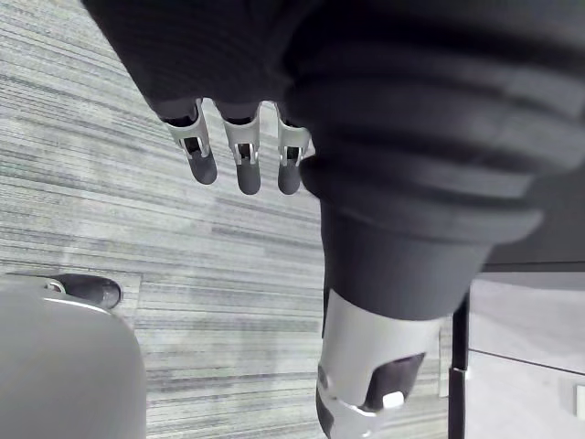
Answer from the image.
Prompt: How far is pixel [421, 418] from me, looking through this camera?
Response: 969 millimeters.

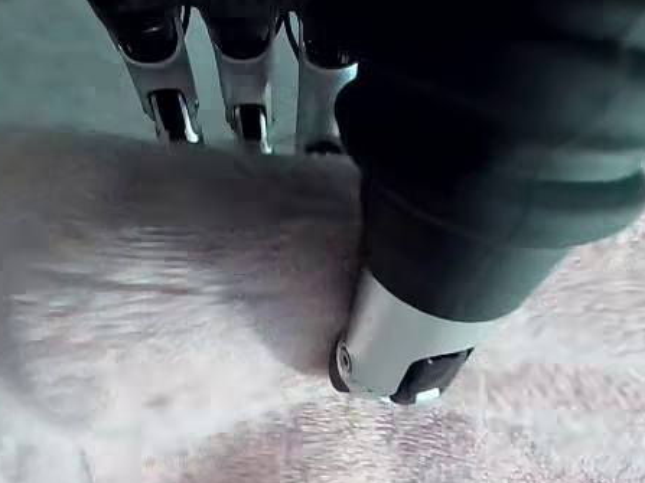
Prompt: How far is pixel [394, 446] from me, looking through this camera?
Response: 136 millimeters.

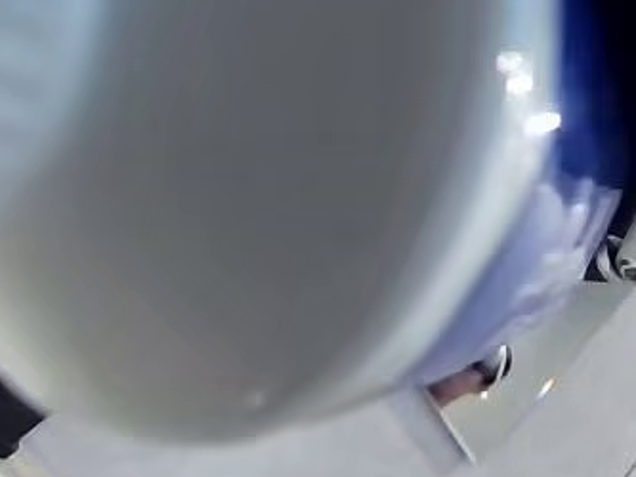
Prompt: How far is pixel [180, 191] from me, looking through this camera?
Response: 73 millimeters.

